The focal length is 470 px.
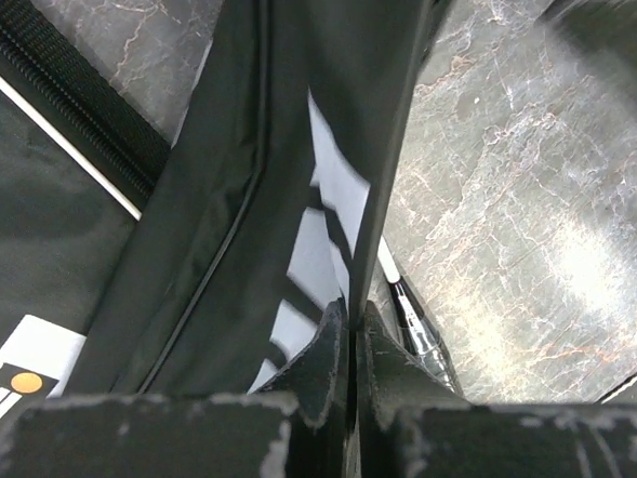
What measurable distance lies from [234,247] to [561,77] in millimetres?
191

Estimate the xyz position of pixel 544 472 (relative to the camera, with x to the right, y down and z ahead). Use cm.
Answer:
(1.5, 1.5, 2.9)

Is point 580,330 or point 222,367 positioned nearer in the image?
point 222,367

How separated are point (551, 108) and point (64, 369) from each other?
277 mm

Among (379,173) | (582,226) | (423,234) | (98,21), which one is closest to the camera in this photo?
(379,173)

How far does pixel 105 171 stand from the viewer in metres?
0.19

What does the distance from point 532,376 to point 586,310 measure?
0.06 meters

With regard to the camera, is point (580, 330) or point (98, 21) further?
point (580, 330)

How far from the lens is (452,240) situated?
0.862 ft

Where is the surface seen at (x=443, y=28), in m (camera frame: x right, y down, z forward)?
(0.058, -0.097, 0.211)

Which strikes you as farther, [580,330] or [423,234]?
[580,330]

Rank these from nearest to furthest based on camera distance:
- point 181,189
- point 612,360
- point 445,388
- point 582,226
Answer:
point 445,388, point 181,189, point 582,226, point 612,360

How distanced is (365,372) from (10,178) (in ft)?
0.54

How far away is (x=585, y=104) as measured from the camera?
248 mm

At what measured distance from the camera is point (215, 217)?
0.714 ft

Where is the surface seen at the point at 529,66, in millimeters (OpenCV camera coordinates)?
(108, -88, 230)

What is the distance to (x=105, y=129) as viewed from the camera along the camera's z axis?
0.19 metres

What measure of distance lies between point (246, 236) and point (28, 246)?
88 mm

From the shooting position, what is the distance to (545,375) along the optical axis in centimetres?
34.0

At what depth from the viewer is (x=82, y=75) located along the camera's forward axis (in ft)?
0.60

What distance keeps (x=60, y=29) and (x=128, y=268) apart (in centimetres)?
9.5

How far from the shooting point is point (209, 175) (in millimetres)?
208

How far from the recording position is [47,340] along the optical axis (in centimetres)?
21.7
